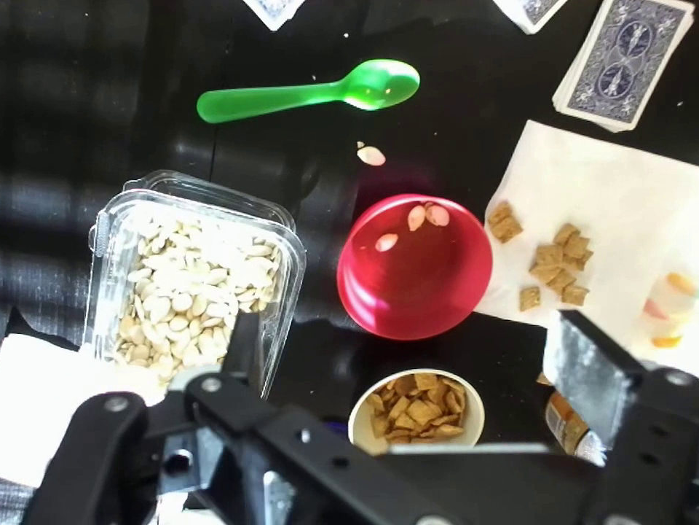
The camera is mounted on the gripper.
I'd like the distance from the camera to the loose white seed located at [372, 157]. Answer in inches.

16.4 inches

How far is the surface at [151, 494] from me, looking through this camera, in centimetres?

10.8 centimetres

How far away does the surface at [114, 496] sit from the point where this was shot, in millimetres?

82 millimetres

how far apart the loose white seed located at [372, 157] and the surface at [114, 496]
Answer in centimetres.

36.0 centimetres

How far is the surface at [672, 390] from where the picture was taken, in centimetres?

11.6 centimetres

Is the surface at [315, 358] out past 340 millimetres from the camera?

Yes

